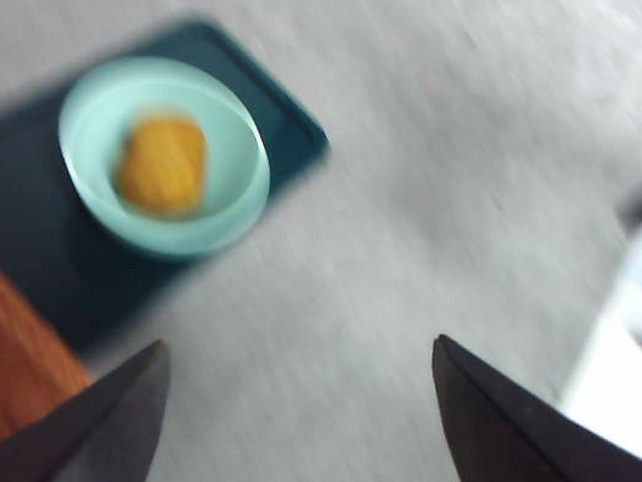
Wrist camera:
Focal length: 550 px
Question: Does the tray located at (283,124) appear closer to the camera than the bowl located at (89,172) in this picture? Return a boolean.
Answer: False

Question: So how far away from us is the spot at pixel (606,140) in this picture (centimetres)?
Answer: Somewhere near 60.5 centimetres.

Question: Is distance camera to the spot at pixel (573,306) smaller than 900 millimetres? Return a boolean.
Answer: True

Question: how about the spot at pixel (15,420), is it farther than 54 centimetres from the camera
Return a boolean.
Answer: False

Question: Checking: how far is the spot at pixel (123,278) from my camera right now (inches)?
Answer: That's 13.8 inches.

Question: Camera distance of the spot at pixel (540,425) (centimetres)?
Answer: I'd estimate 8.6 centimetres.

